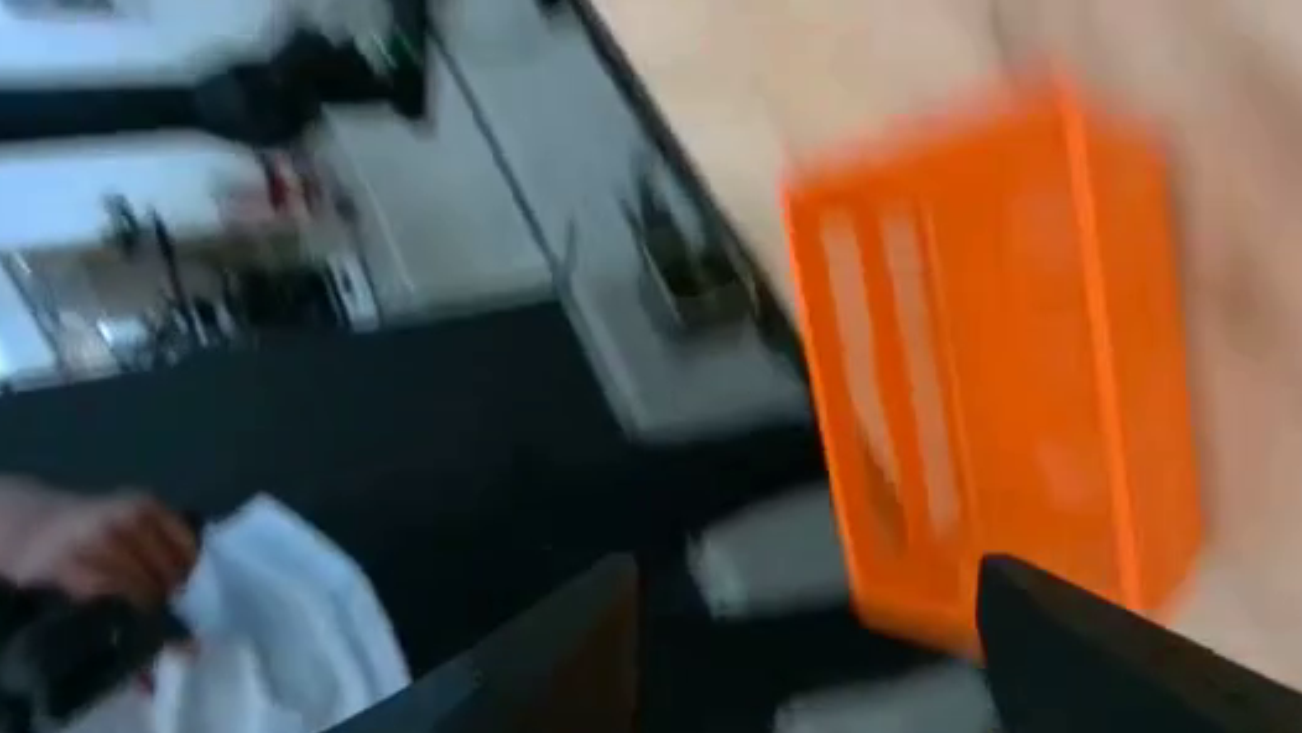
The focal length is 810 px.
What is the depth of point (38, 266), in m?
3.754
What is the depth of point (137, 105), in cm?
62.2
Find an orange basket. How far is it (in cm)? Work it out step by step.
Pixel: (983, 231)
Edges: (817, 402), (1181, 341)
Span in the image = √((1181 − 817)² + (402 − 341)²) = 369 px
Physical span ≈ 11.6 cm
Depth = focal length × physical span / span in the image = 810 × 11.6 / 369 = 25.5 cm
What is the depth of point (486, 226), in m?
3.010
